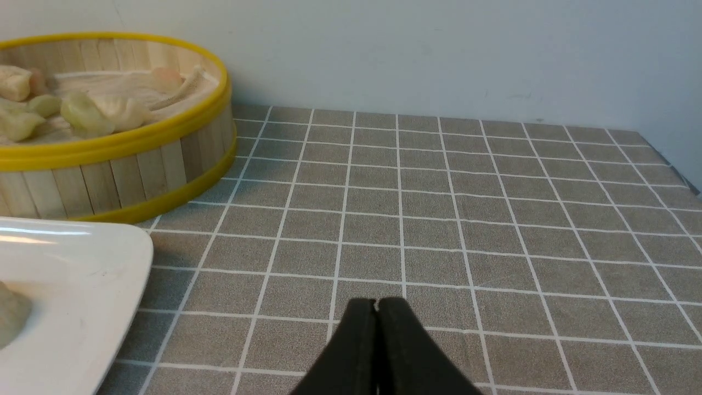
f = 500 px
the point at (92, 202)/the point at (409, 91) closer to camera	point at (92, 202)
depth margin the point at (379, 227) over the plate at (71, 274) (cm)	7.3
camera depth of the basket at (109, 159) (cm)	34.9
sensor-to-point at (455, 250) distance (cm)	37.9
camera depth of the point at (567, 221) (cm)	41.7
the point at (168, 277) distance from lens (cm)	34.0
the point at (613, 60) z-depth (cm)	53.4
